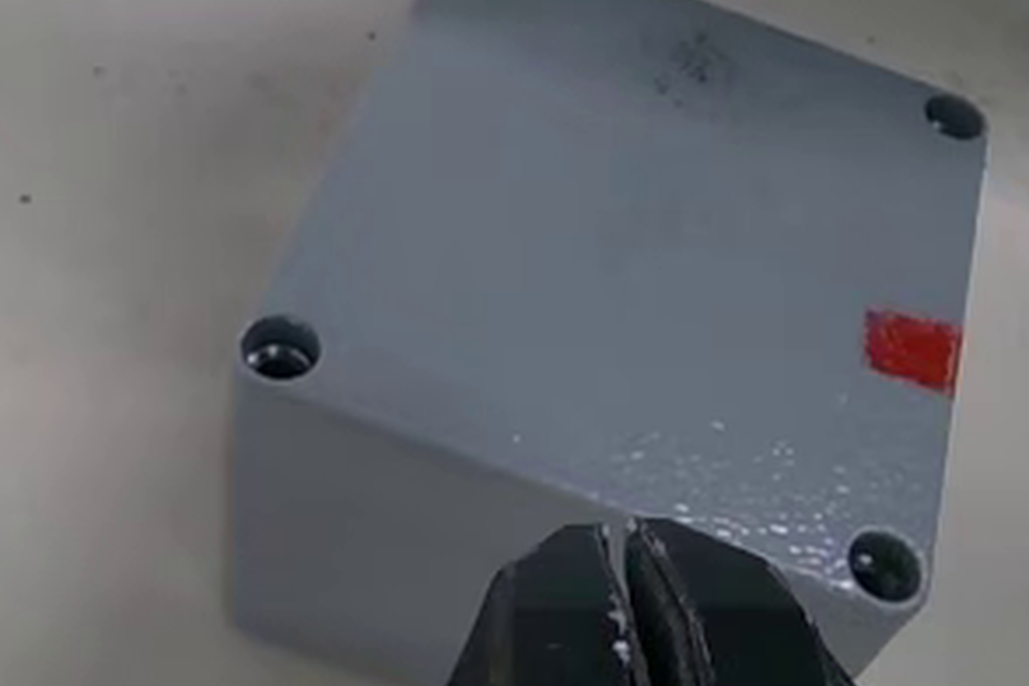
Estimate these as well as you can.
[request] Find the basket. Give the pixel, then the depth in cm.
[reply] basket not visible
